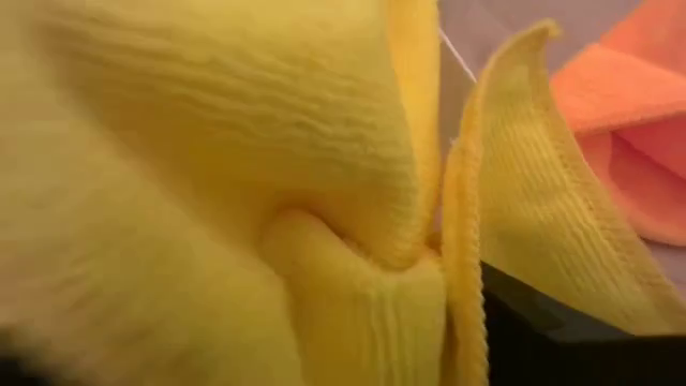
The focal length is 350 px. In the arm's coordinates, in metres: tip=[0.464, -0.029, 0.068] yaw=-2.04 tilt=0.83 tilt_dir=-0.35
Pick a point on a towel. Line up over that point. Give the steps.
Towel: pixel (321, 214)
Spot straight below the gripper: (378, 254)
Offset right in the image: about -0.010 m
Offset up in the image: about -0.004 m
Image right, in the arm's axes = (cos(yaw), sin(yaw)) = (cos(-2.04), sin(-2.04)) = (-0.452, -0.892)
Image up, in the arm's axes = (-sin(yaw), cos(yaw)) = (0.892, -0.452)
Move = offset right * image right + offset up * image up = -0.010 * (-0.452, -0.892) + (-0.004) * (0.892, -0.452) = (0.001, 0.011) m
Target = tip + move = (0.464, -0.029) + (0.001, 0.011) = (0.465, -0.018) m
Length of the move = sqrt(0.001^2 + 0.011^2) = 0.011 m
Already lined up (within 0.02 m)? 0.011 < 0.02, so yes
